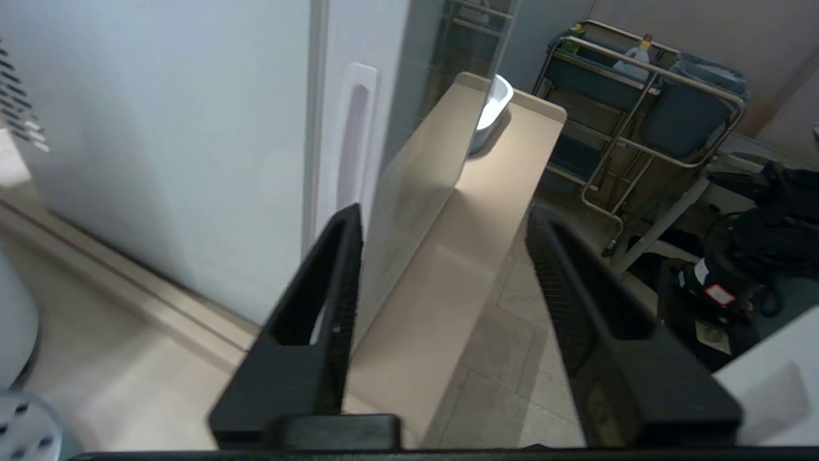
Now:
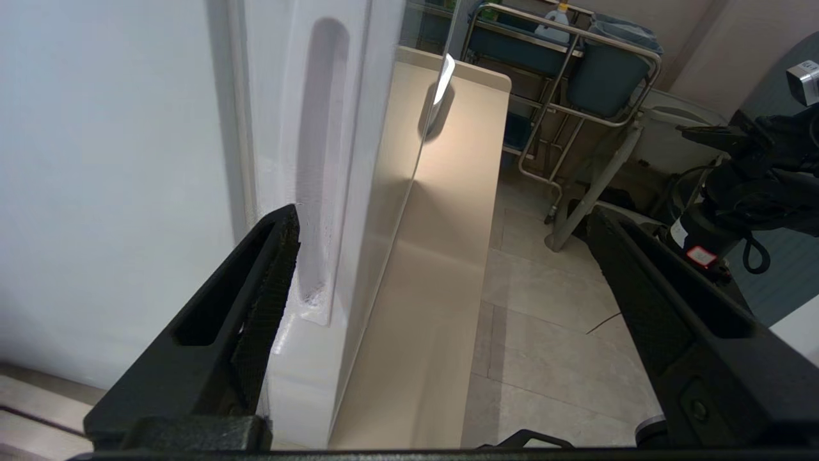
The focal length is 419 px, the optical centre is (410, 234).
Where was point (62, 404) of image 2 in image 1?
[178, 300]
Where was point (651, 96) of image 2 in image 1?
[731, 140]
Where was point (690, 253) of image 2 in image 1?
[708, 291]
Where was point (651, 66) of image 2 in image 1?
[732, 111]
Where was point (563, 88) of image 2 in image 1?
[637, 124]
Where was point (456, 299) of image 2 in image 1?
[468, 288]
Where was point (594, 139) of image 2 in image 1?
[665, 178]
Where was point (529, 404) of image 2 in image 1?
[553, 427]
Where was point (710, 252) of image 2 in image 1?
[729, 292]
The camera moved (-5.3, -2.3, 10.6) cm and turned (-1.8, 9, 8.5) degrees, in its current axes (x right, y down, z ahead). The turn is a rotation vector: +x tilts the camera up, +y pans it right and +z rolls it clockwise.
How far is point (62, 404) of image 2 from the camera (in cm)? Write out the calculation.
Match in image 1: (178, 300)
Lens distortion: small
Without the rotation = (178, 300) rotated by (1.8, -9, -8.5) degrees = (98, 335)
Disparity in y = 335 − 404 = -69 px
Pixels from centre = 335 − 234 = 101 px
Depth = (focal length × move down − pixels from centre × move ahead) ÷ disparity = (419 × (-2.3) − 101 × 10.6) ÷ (-69) = (-963.7 − 1070.6) ÷ (-69) = -2034.3 ÷ (-69) = 29.5 cm
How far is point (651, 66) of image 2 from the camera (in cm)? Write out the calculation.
Match in image 1: (732, 111)
Lens distortion: small
Without the rotation = (732, 111) rotated by (1.8, -9, -8.5) degrees = (621, 71)
Disparity in x = 621 − 651 = -30 px
Pixels from centre = 621 − 410 = 211 px
Depth = (focal length × move right − pixels from centre × move ahead) ÷ disparity = (419 × (-5.3) − 211 × 10.6) ÷ (-30) = (-2220.7 − 2236.6) ÷ (-30) = -4457.3 ÷ (-30) = 148.6 cm
